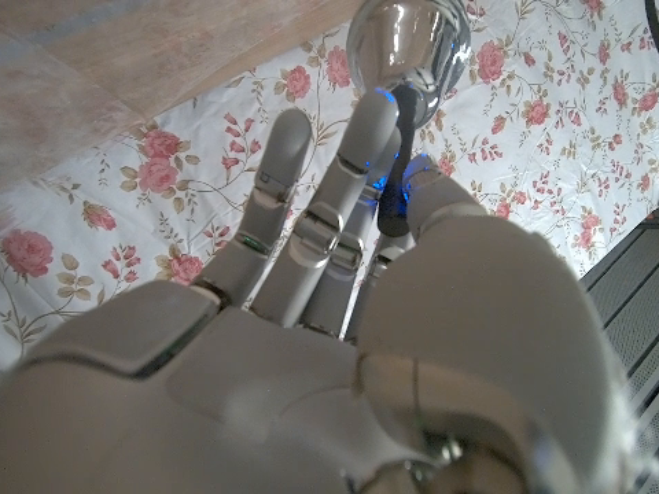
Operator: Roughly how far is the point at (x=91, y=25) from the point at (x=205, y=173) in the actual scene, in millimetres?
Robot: 307 millimeters
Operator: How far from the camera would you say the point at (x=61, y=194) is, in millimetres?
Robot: 487 millimeters
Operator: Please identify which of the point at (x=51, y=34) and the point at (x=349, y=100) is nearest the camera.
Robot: the point at (x=51, y=34)
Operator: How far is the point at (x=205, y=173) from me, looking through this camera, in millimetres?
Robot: 565 millimeters
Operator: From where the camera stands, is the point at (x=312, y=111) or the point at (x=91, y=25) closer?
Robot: the point at (x=91, y=25)
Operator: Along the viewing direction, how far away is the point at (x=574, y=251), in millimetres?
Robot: 883 millimeters
